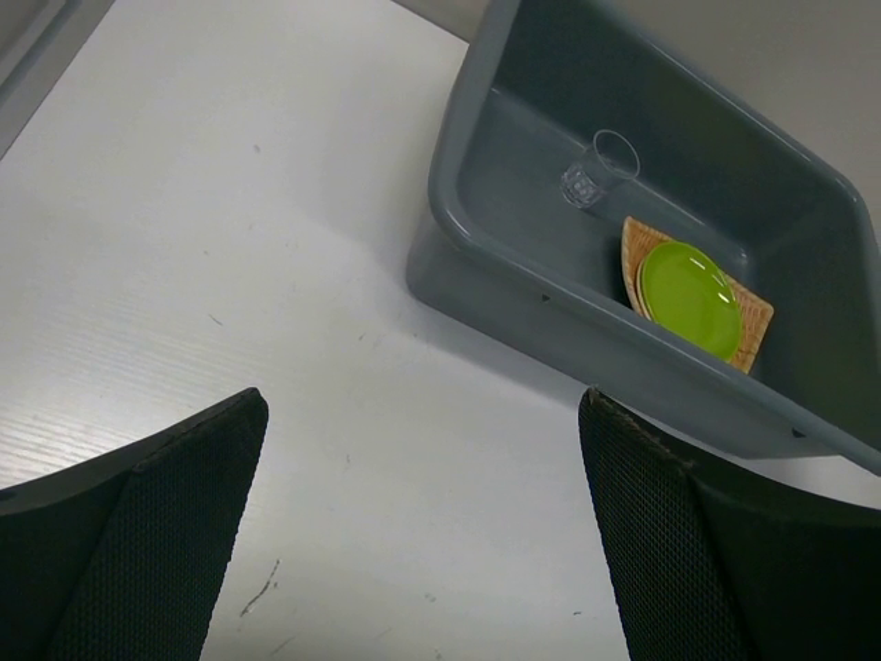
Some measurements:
<question>How far ahead of your fingertips is the plastic bin at pixel 510,260, counting only the way the gripper faces, in centimetres? Round it.</question>
<answer>19 cm</answer>
<question>In order to align with the plastic bin at pixel 510,260, should the arm translate left or right?</question>
<answer>right</answer>
